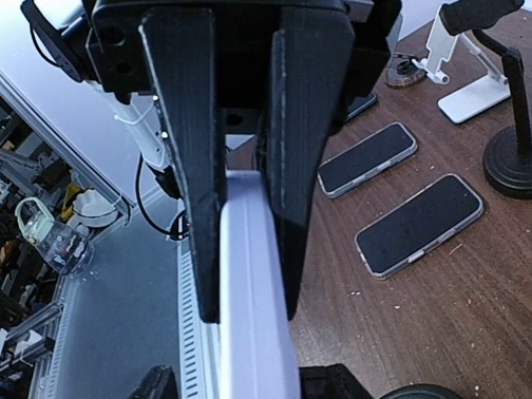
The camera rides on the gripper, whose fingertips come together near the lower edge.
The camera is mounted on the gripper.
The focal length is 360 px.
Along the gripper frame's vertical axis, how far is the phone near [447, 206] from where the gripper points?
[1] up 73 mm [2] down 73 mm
[2]
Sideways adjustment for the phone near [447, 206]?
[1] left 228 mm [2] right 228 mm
[2]
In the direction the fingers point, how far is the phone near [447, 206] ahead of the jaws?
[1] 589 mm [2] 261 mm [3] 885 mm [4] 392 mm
[2]
